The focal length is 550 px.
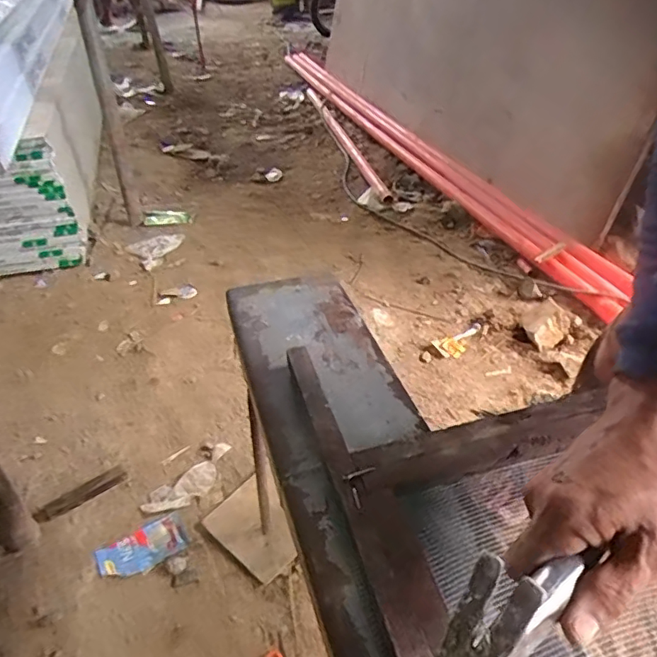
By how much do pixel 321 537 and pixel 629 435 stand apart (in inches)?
9.30

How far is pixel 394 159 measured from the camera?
214.8 cm

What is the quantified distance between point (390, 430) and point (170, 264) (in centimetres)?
120.4

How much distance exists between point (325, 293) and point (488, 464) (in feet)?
1.011

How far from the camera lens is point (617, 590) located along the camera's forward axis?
0.956 feet

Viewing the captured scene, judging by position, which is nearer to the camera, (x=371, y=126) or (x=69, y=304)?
(x=69, y=304)

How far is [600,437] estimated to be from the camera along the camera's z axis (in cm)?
34.0

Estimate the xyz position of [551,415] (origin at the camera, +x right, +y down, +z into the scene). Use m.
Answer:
(0.198, 0.077, 0.486)

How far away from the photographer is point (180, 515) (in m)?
0.907

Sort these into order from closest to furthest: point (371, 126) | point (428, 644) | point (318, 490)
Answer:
point (428, 644), point (318, 490), point (371, 126)

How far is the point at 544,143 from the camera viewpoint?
60.20 inches

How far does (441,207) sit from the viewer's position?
5.854 ft

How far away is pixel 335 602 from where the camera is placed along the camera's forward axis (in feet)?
1.289

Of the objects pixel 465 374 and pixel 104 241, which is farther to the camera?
pixel 104 241

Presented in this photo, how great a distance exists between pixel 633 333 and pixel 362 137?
7.028 ft

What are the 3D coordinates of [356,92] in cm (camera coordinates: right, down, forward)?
(13.4, -113.2, 262.2)

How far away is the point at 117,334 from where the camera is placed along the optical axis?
1304 mm

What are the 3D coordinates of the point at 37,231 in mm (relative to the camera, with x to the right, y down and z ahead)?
(-800, -266, 1505)

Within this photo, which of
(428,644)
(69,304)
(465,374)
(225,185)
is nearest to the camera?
(428,644)

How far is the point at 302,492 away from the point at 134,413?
733mm

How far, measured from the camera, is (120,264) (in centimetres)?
160.7

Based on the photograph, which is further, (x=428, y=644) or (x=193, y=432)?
(x=193, y=432)

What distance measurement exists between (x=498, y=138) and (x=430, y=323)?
0.713 metres
